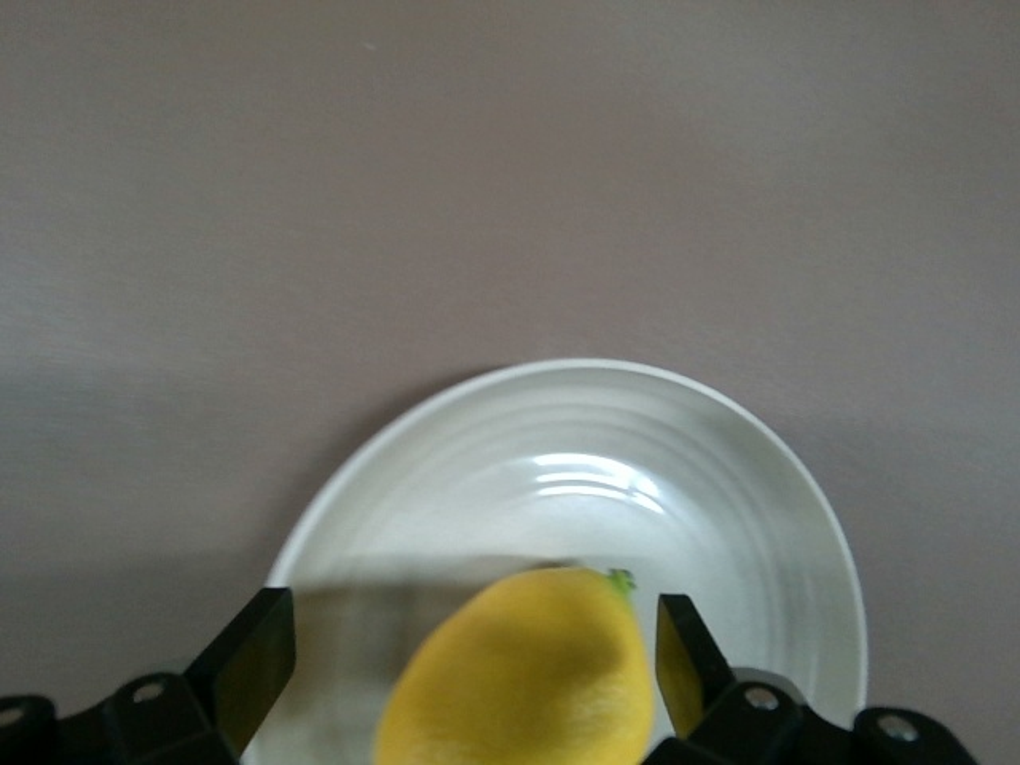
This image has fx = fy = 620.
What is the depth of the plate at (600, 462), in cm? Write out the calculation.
Real span ≈ 17.8 cm
Edge pixels: (269, 578), (841, 530)
Apparent span = √((841 - 269)² + (578 - 530)²) = 574 px
Distance = focal length × real span / apparent span = 620 × 17.8 / 574 = 19.2 cm
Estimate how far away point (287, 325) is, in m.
0.192
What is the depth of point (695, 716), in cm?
11.6
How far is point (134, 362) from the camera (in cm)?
18.1
